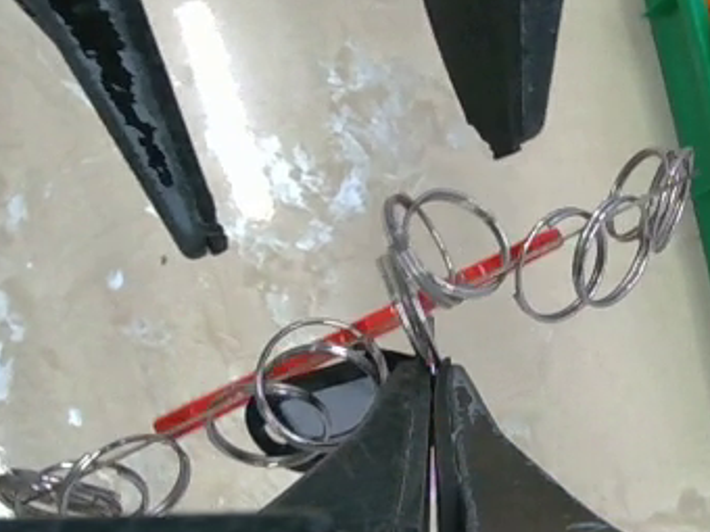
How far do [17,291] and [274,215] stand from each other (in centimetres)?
13.3

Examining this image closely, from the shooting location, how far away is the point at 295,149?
1.524ft

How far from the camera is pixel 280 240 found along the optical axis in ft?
1.481

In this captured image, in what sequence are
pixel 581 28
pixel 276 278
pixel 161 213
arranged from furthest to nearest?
pixel 581 28 → pixel 276 278 → pixel 161 213

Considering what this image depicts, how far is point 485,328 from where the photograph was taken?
0.460 metres

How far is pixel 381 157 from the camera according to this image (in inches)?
18.60

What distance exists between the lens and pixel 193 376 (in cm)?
42.7

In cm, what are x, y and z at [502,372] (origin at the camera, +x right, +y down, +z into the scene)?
(8.3, 6.0, 45.6)

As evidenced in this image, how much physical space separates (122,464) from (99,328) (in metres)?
0.068

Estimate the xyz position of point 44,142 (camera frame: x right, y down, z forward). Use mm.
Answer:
(-159, -63, 442)

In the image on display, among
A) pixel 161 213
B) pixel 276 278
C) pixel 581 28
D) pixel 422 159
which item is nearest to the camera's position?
pixel 161 213

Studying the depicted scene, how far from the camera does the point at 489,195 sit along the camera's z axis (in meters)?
0.479

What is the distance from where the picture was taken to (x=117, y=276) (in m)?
0.433

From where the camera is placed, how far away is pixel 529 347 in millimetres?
462

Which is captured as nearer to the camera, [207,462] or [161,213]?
[161,213]

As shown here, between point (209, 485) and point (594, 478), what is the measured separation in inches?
8.27

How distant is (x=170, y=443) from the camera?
40.6cm

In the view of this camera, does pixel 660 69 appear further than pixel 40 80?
Yes

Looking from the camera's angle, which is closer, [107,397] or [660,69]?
[107,397]

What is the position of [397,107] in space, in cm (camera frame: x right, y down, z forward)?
(2.6, -9.2, 48.1)

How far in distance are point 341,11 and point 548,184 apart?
15.9cm

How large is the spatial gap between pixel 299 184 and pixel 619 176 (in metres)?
0.193

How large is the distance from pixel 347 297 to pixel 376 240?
37 millimetres
